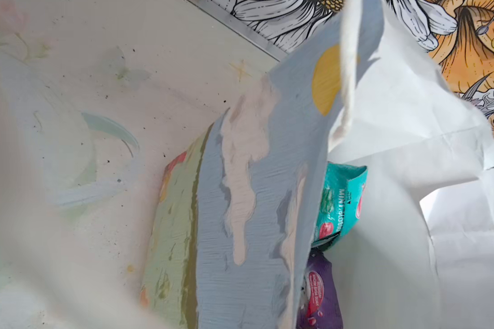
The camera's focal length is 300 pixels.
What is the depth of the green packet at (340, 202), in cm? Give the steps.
Real size ≈ 5.7 cm
Edge pixels: (333, 243), (348, 165)
Size in the image = √((348 − 333)² + (243 − 165)²) = 79 px
Distance = focal length × real size ÷ size in the image = 300 × 5.7 ÷ 79 = 21.6 cm
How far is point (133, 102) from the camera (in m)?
0.314
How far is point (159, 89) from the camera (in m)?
0.335
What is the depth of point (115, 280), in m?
0.273
